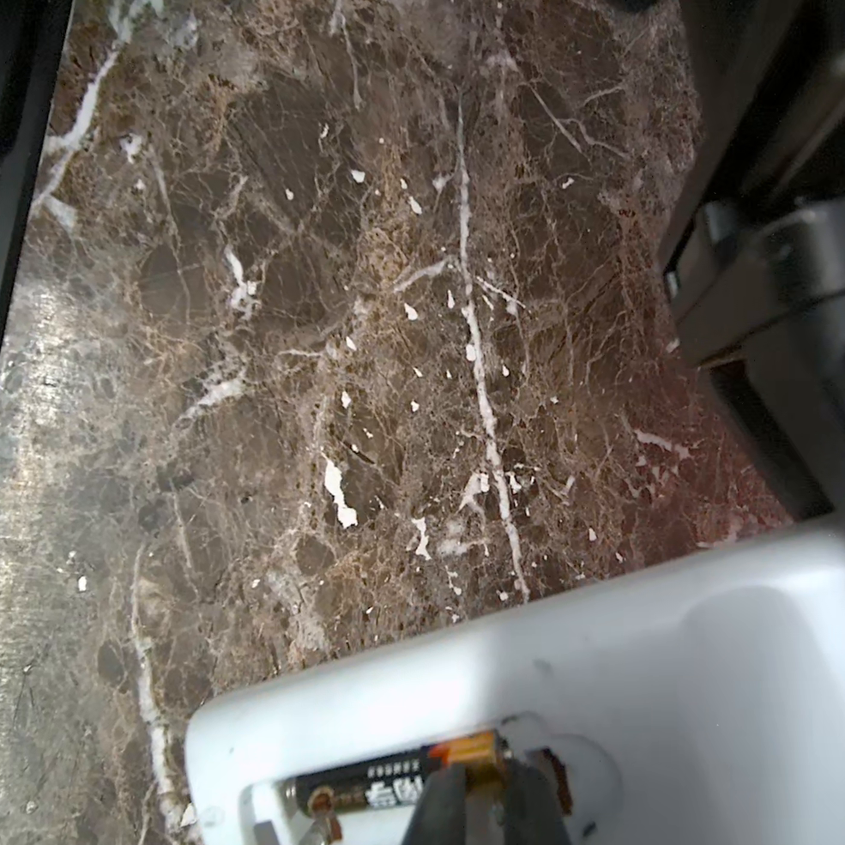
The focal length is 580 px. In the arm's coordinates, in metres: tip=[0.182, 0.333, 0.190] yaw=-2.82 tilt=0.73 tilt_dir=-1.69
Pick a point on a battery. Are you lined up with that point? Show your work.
Battery: at (368, 782)
Where the gripper would land, going straight down: (331, 665)
Offset right in the picture ≈ -0.014 m, ignoring height (the point only appears right of the landing spot because of the viewpoint)
Offset up in the picture ≈ -0.001 m
Picture right, in the arm's axes = (cos(yaw), sin(yaw)) = (cos(-2.82), sin(-2.82)) = (-0.949, -0.316)
Picture up, in the arm's axes = (-sin(yaw), cos(yaw)) = (0.316, -0.949)
Move = offset right · picture right + offset up · picture up = -0.014 · (-0.949, -0.316) + (-0.001) · (0.316, -0.949) = (0.013, 0.005) m
Target = tip + move = (0.182, 0.333) + (0.013, 0.005) = (0.195, 0.338) m
Length of the move = √(0.013² + 0.005²) = 0.014 m
Lined up (within 0.02 m)? 0.014 < 0.02, so yes
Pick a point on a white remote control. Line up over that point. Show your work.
White remote control: at (688, 654)
Where the gripper would land, going straight down: (331, 665)
Offset right in the picture ≈ 0.028 m
Offset up in the picture ≈ 0.022 m
Picture right, in the arm's axes = (cos(yaw), sin(yaw)) = (cos(-2.82), sin(-2.82)) = (-0.949, -0.316)
Picture up, in the arm's axes = (-sin(yaw), cos(yaw)) = (0.316, -0.949)
Move = offset right · picture right + offset up · picture up = 0.028 · (-0.949, -0.316) + 0.022 · (0.316, -0.949) = (-0.020, -0.030) m
Target = tip + move = (0.182, 0.333) + (-0.020, -0.030) = (0.162, 0.303) m
Length of the move = √((-0.020)² + (-0.030)²) = 0.036 m
Already lined up (within 0.02 m)? 0.036 ≥ 0.02, so no
